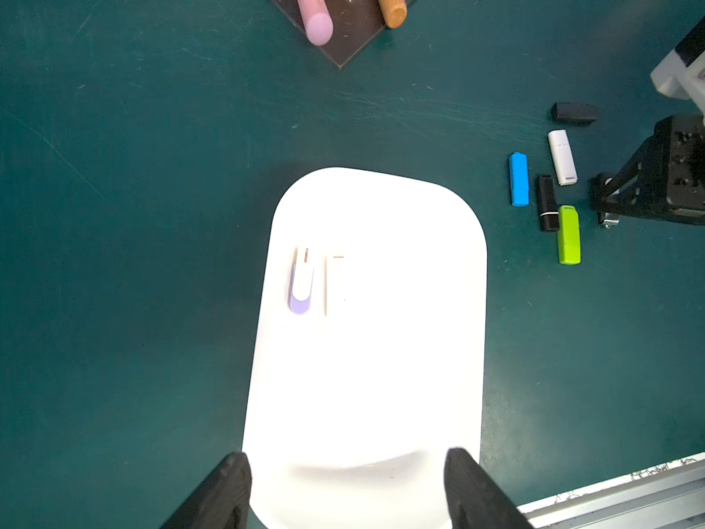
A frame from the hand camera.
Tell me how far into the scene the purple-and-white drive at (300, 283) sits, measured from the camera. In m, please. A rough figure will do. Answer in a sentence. It's about 0.26 metres away.
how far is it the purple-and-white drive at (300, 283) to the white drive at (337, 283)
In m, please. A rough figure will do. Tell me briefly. Roughly 0.03 metres.
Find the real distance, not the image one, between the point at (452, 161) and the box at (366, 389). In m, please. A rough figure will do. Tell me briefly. Roughly 0.23 metres in a straight line.
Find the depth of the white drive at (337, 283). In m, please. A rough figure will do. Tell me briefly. Roughly 0.27 metres from the viewpoint.
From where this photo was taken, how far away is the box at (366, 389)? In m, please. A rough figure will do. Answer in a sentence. It's 0.26 metres away.
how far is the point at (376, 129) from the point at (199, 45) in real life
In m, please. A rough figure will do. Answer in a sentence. My estimate is 0.18 metres.
